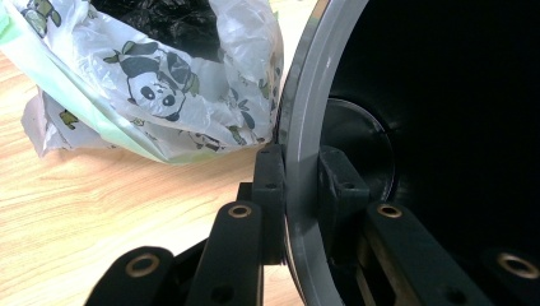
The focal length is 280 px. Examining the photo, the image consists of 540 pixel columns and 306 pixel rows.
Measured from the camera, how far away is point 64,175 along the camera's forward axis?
33.7 cm

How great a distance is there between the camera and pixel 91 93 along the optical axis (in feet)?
0.732

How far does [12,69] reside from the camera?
0.333 meters

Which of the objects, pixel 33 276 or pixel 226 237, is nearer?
pixel 226 237

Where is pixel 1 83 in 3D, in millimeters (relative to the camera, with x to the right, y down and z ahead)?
(-323, -84, 330)

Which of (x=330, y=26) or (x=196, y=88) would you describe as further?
(x=196, y=88)

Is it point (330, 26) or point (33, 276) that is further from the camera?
point (33, 276)

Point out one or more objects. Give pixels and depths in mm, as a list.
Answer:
- grey bin (306, 128): 93 mm
- panda-print bag (158, 89): 197 mm

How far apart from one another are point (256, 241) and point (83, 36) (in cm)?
18.7

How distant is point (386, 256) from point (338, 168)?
3.2cm

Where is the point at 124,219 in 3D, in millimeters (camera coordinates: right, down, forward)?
(-184, 83, 347)

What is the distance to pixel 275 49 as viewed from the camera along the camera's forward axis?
24.8 cm

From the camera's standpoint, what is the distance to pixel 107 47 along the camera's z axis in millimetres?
186

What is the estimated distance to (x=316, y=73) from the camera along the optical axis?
9.2 cm

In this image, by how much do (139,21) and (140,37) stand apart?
101 millimetres

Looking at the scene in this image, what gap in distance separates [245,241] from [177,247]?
0.331 metres

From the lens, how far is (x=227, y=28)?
216mm

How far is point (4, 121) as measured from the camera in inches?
12.96
